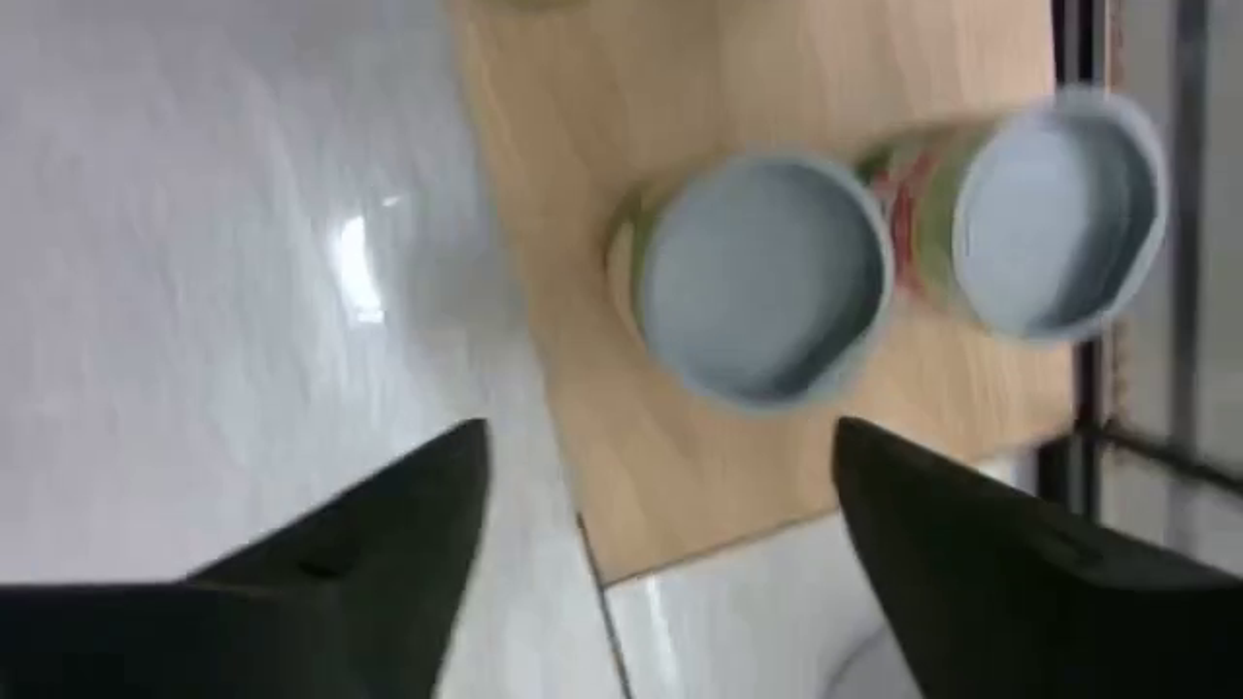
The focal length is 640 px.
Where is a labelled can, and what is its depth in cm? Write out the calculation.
Location: (1020, 195)
Endpoints: (998, 118), (1057, 339)
Apparent size = sqrt((1057 - 998)^2 + (339 - 118)^2) = 229 px
Actual size: about 6.1 cm
Depth = focal length * actual size / apparent size = 640 * 6.1 / 229 = 17.0 cm
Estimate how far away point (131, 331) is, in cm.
21.9
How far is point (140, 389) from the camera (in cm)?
22.3
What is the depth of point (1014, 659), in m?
0.07
